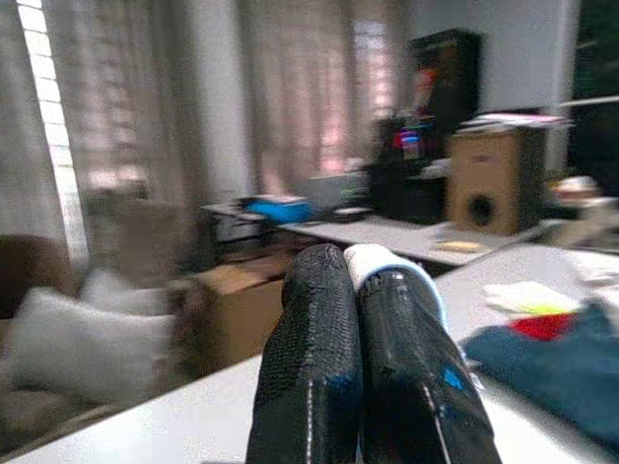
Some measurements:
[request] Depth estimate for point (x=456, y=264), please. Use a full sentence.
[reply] Relative to the camera, point (x=456, y=264) sits at a depth of 40.0 in.
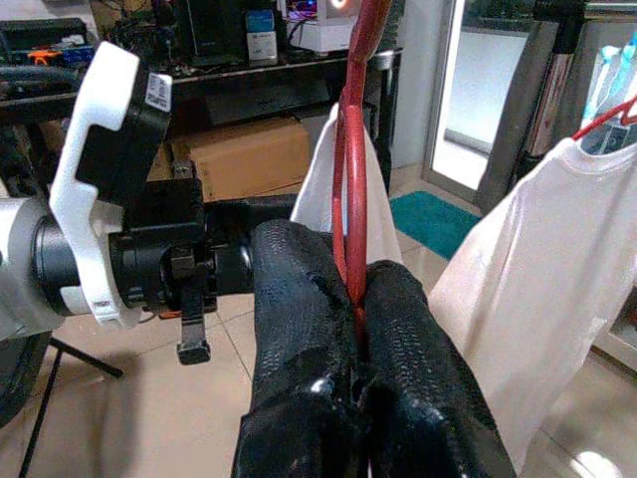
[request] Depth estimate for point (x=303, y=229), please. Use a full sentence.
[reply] Relative to the camera, point (x=303, y=229) sits at a depth of 3.5 in.
